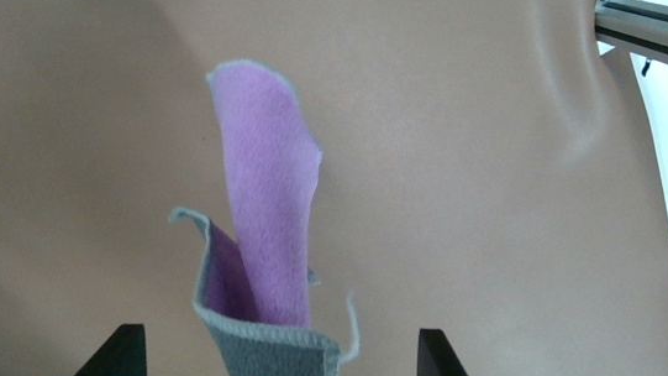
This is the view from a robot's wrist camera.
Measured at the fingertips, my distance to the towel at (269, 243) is 4.9 centimetres.
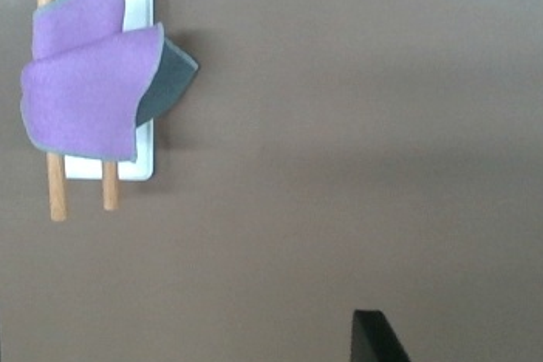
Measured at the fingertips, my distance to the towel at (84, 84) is 34.2 centimetres.
